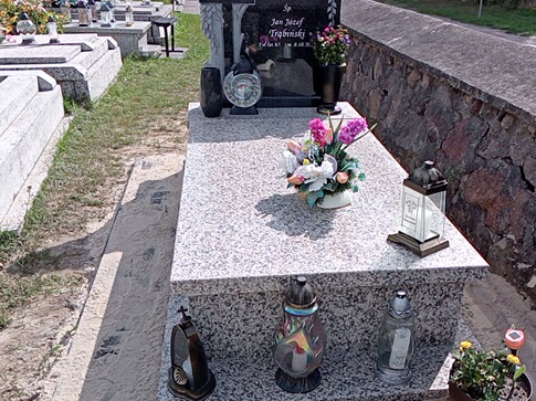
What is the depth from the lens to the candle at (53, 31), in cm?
549.6
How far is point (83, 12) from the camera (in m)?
6.696
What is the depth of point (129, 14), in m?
6.787
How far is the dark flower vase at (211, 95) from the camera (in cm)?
312.0
